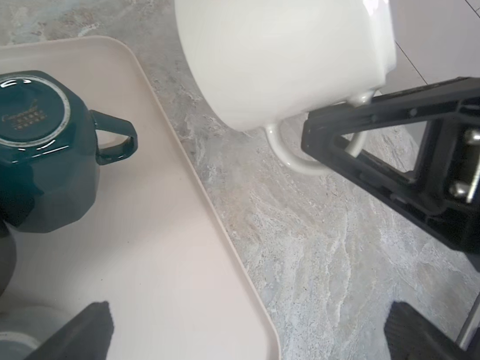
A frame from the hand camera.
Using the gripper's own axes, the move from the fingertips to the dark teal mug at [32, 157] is 4.8 in to the left, 0.3 in up and 3.3 in forward.
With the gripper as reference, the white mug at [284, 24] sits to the right.
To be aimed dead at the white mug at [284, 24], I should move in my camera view up.
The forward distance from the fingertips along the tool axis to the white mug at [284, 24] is 2.8 in.
